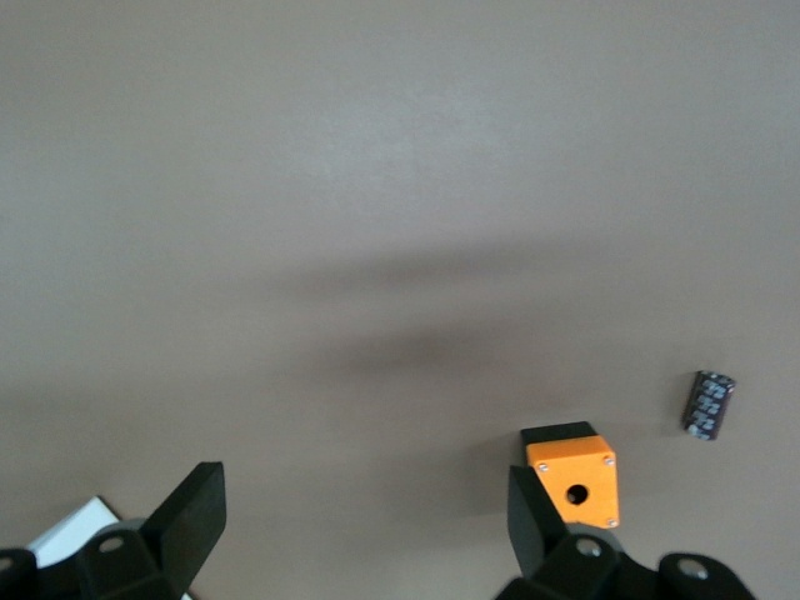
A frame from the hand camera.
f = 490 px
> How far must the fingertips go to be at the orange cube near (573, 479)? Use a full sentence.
The separation between the fingertips and the orange cube near (573, 479) measures 33.4 cm.
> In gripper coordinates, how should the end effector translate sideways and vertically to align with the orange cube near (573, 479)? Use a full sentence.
To line the gripper up with the orange cube near (573, 479) in its own frame, it should move 16.7 cm right and 13.2 cm down.
